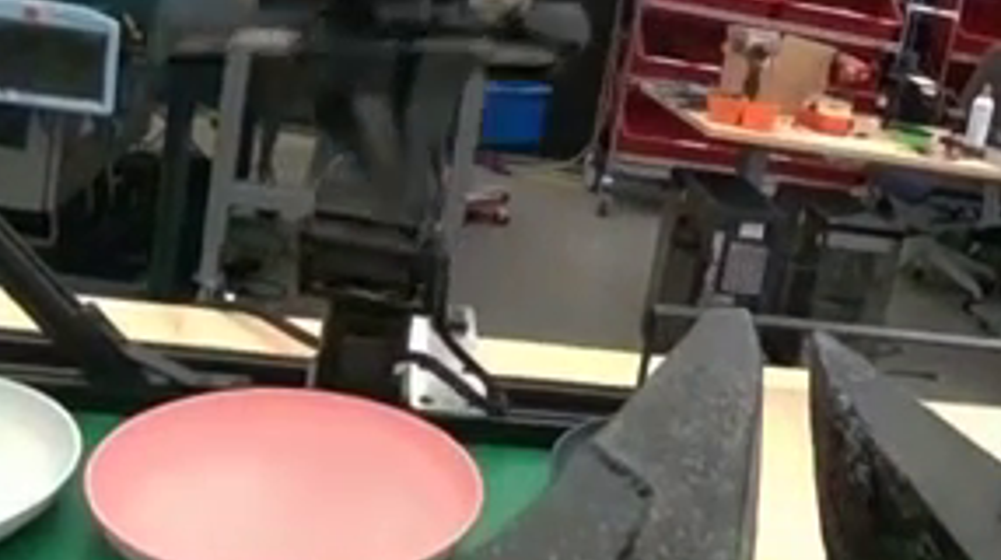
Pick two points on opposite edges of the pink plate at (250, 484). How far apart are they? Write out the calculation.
Real size ≈ 19.3 cm
Opposite edges: (85, 486), (481, 486)
Size in pixels = 481 − 85 = 396 px
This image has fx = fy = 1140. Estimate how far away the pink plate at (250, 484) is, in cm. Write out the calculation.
Depth = focal length × real size ÷ size in pixels = 1140 × 19.3 ÷ 396 = 55.6 cm
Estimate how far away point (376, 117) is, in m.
0.477
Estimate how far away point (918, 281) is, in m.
3.908
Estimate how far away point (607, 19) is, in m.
3.958
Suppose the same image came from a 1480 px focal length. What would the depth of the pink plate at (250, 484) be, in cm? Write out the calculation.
Depth = focal length × real size ÷ size in pixels = 1480 × 19.3 ÷ 396 = 72.1 cm
